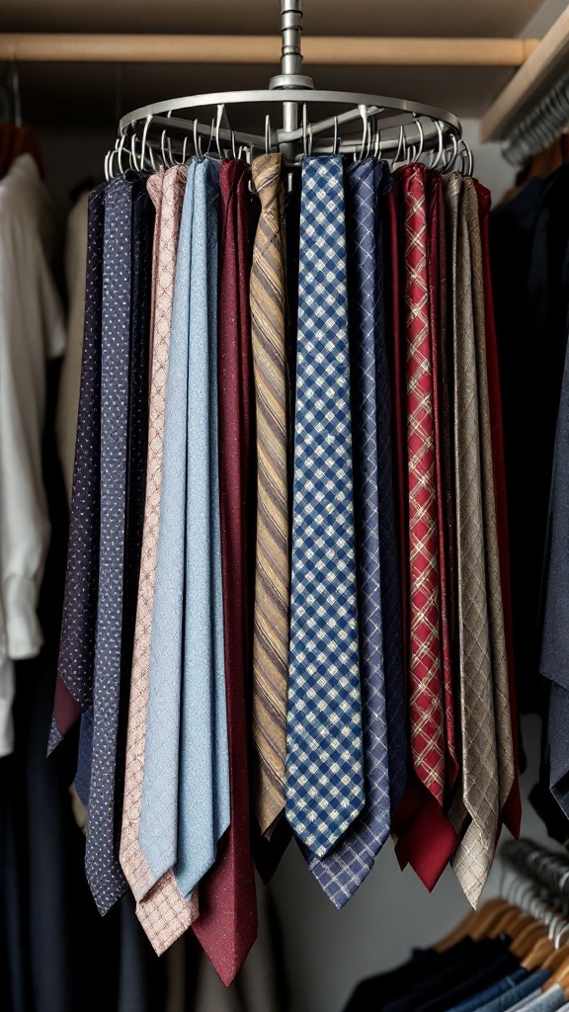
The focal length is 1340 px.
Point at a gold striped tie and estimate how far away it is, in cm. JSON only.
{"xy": [272, 489], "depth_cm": 129.5}
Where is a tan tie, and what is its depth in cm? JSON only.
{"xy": [138, 877], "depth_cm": 129.7}
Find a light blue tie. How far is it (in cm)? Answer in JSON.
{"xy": [204, 563], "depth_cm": 127.3}
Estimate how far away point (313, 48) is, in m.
1.680
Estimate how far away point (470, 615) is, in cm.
132.5
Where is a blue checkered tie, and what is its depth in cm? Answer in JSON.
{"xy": [365, 492], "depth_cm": 130.6}
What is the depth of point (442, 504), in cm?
132.3
